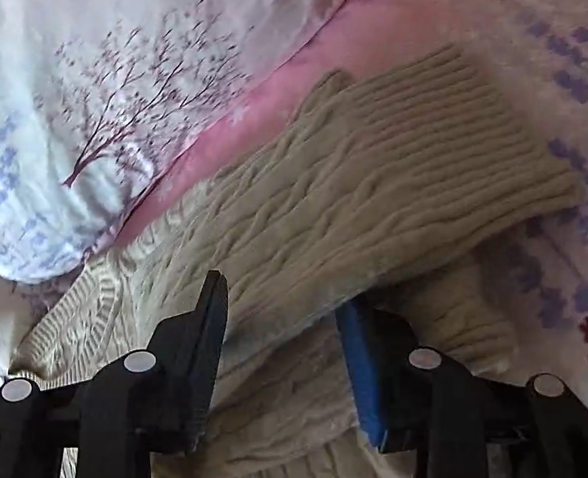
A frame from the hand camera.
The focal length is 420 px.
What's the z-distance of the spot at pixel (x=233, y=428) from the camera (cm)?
13.2
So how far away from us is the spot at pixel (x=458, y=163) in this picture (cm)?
11.6
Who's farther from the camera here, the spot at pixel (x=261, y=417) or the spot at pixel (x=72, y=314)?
spot at pixel (x=72, y=314)
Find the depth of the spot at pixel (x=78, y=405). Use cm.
7.2
